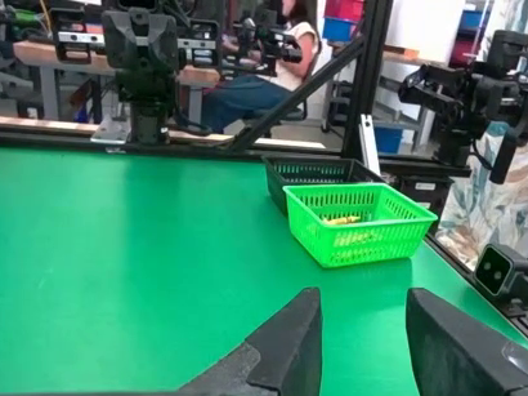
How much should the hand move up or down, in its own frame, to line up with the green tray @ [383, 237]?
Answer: down: 10.6 cm
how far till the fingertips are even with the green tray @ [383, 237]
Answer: 34.3 cm
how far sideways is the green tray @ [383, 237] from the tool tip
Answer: right: 5.3 cm
